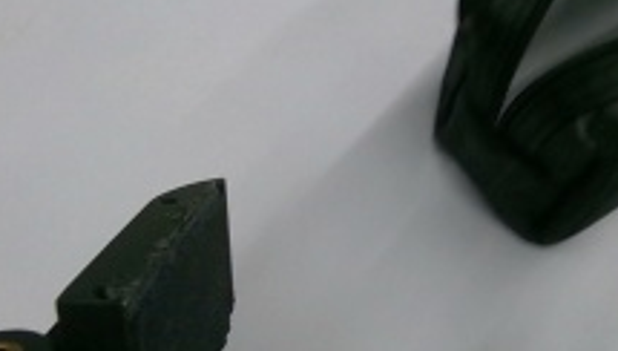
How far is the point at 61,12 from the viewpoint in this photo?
9.91 inches

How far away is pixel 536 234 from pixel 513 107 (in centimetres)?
4.6

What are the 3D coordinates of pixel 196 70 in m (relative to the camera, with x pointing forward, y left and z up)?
(0.231, 0.039, 0.038)

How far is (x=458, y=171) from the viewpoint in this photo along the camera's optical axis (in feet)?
0.658

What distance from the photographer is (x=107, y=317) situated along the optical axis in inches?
2.65

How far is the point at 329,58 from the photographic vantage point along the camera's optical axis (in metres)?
0.231

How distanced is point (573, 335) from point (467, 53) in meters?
0.085

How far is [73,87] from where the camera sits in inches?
9.07

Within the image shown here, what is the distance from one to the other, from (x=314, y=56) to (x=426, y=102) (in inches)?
1.80

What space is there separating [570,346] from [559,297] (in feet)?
0.048

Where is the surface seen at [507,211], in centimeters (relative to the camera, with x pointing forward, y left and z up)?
(18.2, -6.0, -1.1)

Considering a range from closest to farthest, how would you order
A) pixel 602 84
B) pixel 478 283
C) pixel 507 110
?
pixel 602 84
pixel 507 110
pixel 478 283

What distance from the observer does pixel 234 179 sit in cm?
20.5

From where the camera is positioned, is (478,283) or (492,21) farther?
(478,283)

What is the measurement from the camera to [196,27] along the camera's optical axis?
9.58 inches

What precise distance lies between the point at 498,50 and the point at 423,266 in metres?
0.068

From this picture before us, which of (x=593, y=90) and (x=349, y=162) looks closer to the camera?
(x=593, y=90)

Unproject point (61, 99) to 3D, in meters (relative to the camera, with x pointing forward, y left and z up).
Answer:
(0.228, 0.085, 0.026)

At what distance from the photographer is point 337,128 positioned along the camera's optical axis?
0.701 ft

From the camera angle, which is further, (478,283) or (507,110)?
(478,283)

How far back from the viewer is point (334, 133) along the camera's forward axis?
21.2 cm

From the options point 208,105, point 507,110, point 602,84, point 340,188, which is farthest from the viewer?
point 208,105

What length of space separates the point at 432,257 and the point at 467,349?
0.029 metres
